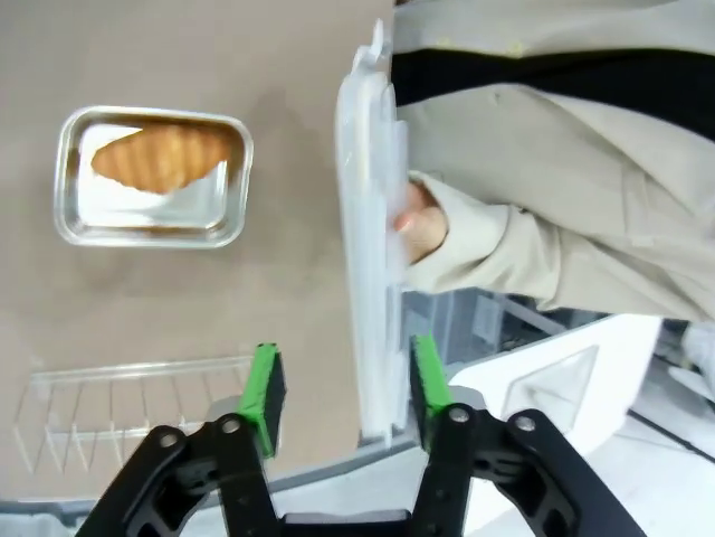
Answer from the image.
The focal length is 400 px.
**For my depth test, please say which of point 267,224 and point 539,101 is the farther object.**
point 267,224

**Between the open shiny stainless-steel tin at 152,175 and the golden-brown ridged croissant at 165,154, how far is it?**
2.3 centimeters

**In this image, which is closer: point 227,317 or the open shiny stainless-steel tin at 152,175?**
the open shiny stainless-steel tin at 152,175

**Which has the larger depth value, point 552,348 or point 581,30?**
point 552,348

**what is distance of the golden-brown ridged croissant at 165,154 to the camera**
33.6 centimeters

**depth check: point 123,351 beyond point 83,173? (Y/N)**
Y

